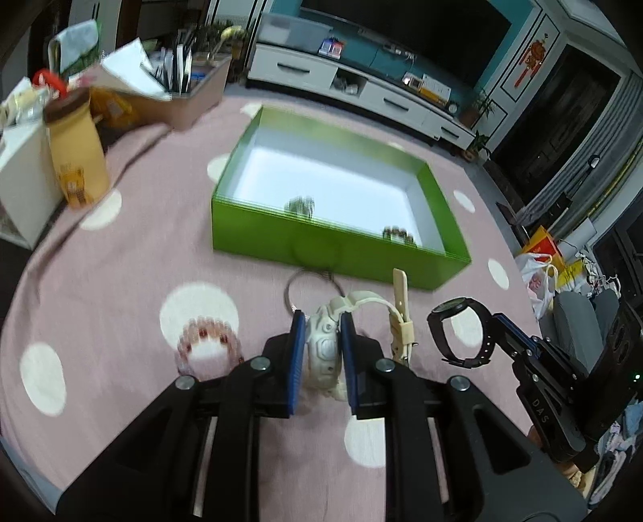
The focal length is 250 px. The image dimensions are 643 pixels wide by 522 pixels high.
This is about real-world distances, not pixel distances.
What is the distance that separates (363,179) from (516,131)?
2954 millimetres

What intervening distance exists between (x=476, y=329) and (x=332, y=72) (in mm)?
1787

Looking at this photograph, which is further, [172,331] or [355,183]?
[355,183]

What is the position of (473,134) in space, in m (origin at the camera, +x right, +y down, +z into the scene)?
(1.452, -1.148, 1.825)

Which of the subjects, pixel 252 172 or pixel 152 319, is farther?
pixel 252 172

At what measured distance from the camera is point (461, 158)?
2.172m

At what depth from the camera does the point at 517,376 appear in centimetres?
12.8

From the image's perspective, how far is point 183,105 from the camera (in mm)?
281

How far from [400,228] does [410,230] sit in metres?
0.018

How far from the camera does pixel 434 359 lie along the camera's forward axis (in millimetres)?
244

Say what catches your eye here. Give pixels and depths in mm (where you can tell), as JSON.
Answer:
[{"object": "pen holder", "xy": [188, 100], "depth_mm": 279}, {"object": "open green box", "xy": [281, 237], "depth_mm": 212}, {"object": "yellow bear bottle", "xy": [78, 160]}, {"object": "cream watch", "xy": [324, 349], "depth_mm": 112}, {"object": "white box", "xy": [20, 188]}, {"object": "metal bangle", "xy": [309, 287]}]

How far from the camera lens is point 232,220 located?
19.4cm

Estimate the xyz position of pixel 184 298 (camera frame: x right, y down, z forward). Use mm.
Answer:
(-122, 40, 194)

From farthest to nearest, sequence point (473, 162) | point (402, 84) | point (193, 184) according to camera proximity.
1. point (473, 162)
2. point (402, 84)
3. point (193, 184)

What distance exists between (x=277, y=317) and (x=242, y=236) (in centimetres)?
7.9

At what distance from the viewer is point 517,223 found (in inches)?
70.91

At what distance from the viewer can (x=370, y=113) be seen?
1720 mm

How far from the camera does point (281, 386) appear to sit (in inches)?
2.65
